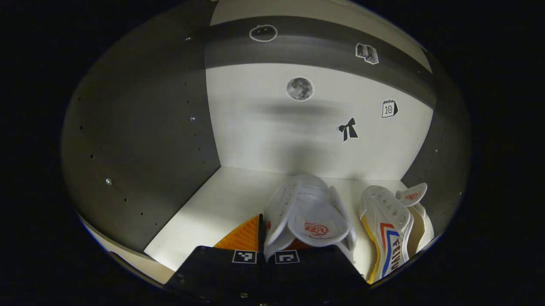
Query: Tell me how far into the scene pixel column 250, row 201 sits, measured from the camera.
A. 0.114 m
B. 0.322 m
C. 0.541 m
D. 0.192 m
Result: D. 0.192 m
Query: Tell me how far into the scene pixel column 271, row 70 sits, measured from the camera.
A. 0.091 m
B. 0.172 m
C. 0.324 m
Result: B. 0.172 m
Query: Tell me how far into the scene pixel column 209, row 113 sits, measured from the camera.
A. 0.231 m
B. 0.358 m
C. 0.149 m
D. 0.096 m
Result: A. 0.231 m
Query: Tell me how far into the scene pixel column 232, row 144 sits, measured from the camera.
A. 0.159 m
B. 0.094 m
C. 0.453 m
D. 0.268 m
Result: D. 0.268 m
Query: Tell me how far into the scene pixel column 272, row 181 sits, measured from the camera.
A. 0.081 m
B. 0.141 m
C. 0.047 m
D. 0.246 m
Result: D. 0.246 m
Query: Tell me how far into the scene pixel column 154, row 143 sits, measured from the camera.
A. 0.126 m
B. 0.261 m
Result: A. 0.126 m
